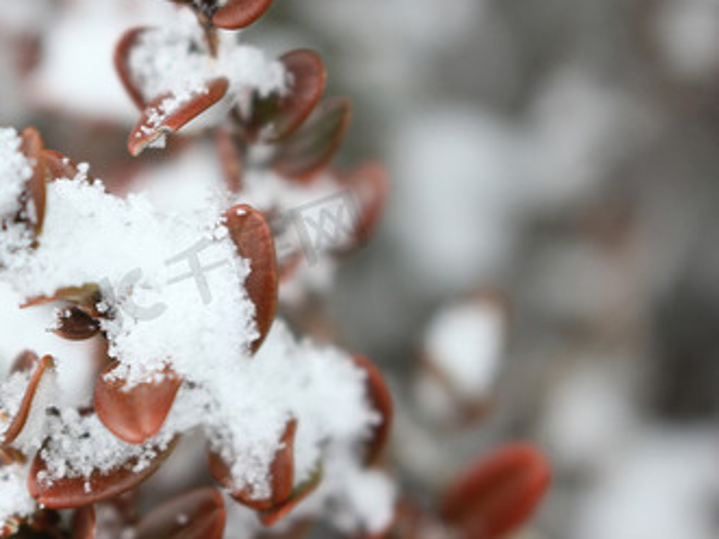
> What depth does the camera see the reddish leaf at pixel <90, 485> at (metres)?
It's roughly 0.150 m from the lens.
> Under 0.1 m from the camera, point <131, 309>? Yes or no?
No.
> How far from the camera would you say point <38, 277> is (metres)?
The camera is 0.143 m from point <38, 277>.
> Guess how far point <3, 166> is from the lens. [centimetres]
14.2 cm, roughly.
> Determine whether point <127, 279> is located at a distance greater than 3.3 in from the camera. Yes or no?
Yes.
